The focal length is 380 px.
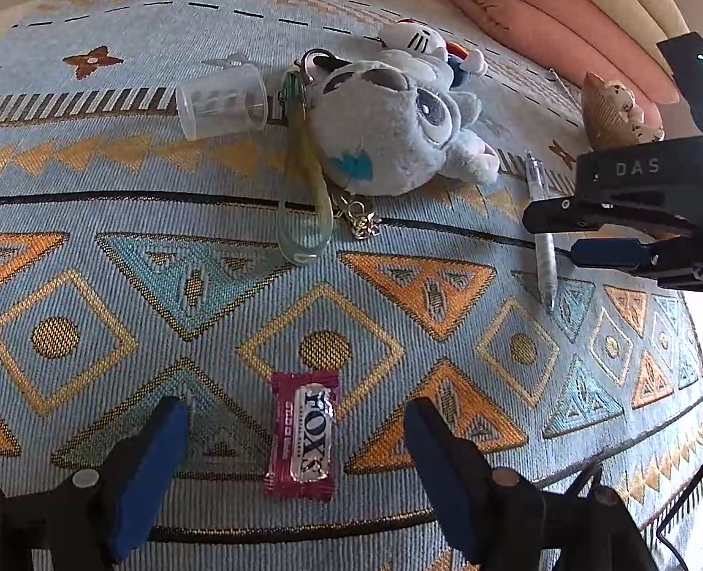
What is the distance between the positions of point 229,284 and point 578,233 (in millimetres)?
248

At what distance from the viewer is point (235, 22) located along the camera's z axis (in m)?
0.244

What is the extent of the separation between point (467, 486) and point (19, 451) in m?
0.133

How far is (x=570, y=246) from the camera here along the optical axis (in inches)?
9.14

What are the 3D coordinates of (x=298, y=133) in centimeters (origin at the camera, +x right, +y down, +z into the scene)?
(-2.2, -6.8, 15.7)

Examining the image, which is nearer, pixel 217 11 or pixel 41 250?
pixel 41 250

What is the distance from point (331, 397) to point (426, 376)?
43mm

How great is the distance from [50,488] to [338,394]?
105 millimetres

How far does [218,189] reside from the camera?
153mm

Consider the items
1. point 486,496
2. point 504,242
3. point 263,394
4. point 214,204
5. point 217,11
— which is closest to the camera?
point 486,496

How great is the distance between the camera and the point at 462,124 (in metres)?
0.189

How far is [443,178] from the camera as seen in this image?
0.691 feet

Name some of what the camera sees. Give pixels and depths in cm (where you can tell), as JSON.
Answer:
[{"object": "clear plastic cup", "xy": [221, 100]}, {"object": "white cat toy", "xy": [420, 44], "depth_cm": 25.8}, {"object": "grey plush toy", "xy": [389, 126], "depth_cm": 14.7}, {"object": "patterned blanket", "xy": [62, 261], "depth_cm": 11.3}, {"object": "clear pen", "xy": [545, 255]}, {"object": "candy", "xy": [303, 435], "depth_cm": 10.9}]

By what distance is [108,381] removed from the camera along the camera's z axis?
0.102m

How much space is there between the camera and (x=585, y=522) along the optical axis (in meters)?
0.062

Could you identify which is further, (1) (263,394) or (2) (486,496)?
(1) (263,394)

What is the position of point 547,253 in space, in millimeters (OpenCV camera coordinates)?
(116, -20, 199)

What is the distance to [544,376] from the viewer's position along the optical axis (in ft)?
0.547
